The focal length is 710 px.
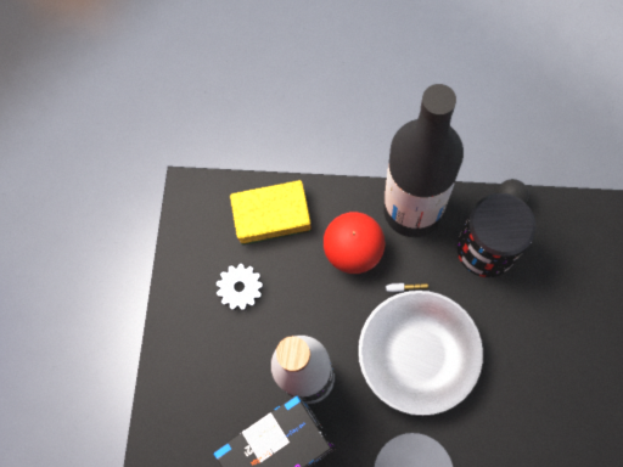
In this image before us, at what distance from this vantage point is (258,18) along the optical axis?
1.744 m

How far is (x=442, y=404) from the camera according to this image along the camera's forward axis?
2.674ft

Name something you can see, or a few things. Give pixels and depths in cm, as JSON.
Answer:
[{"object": "bottle", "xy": [303, 369], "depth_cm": 64.7}, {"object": "sponge", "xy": [270, 213], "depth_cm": 88.5}, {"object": "can", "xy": [495, 235], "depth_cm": 78.0}]

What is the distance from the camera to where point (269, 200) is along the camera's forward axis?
0.890 meters

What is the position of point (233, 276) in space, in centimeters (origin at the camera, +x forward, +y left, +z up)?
(88.4, 9.7, -5.3)

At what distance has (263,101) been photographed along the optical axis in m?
1.678

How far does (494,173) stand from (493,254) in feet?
2.805

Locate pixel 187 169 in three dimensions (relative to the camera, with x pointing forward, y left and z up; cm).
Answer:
(94.5, 16.3, 8.4)

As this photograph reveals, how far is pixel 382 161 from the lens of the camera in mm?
1617

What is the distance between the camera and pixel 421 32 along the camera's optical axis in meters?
1.707

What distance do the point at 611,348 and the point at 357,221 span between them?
0.342m

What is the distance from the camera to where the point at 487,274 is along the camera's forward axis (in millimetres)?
858

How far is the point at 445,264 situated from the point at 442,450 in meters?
0.223

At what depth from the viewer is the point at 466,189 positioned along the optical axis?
0.913 metres

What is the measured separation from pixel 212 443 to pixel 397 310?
26.9 centimetres
